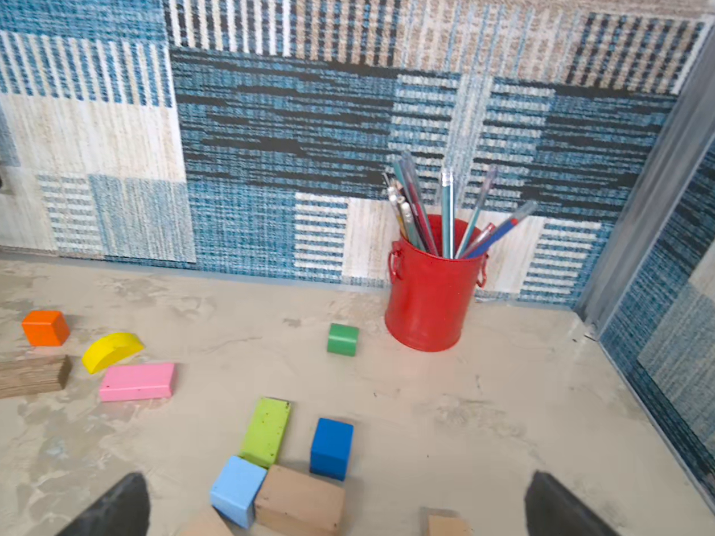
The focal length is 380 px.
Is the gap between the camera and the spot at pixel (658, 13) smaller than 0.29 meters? Nope.
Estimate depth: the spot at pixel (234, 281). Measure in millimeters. 501 millimeters.
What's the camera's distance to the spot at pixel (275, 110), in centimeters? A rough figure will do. 45 centimeters.
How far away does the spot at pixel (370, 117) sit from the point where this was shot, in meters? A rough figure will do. 0.45 meters.
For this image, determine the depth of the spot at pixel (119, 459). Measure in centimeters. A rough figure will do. 29 centimeters.
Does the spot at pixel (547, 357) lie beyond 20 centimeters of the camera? Yep.
